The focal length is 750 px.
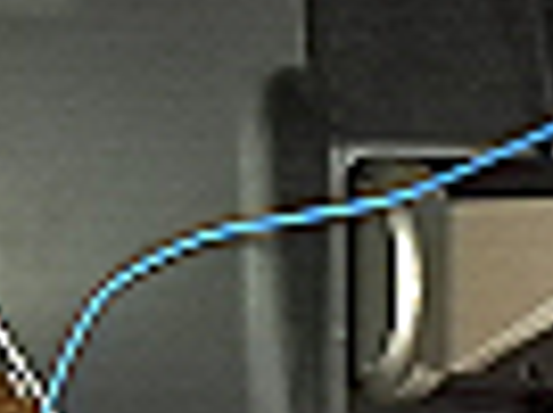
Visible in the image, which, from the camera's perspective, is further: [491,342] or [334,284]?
[334,284]

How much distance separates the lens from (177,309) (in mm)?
395

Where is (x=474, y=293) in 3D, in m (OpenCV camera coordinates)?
(0.083, 0.037, 0.323)

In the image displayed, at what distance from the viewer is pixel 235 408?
0.397 metres

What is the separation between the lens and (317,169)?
1.298 ft

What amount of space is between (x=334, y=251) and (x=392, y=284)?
0.040 meters

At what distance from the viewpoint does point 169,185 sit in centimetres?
40.3

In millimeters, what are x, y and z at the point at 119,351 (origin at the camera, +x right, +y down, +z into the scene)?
(-82, 76, 384)

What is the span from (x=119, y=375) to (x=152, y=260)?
0.213 feet

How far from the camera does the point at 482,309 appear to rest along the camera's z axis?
12.61 inches

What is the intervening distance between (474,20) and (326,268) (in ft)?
0.714

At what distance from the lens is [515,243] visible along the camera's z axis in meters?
0.309

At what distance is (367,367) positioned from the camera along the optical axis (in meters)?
0.369

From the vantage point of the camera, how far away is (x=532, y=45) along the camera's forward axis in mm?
512

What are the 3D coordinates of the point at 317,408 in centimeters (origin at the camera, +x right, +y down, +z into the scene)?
(2.1, 10.7, 39.3)

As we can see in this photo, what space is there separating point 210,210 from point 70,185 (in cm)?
7.6

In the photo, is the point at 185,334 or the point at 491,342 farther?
the point at 185,334

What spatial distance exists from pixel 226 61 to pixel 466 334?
19.9 centimetres

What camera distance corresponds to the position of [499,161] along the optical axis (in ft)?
1.237

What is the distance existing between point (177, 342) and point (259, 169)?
0.338 feet
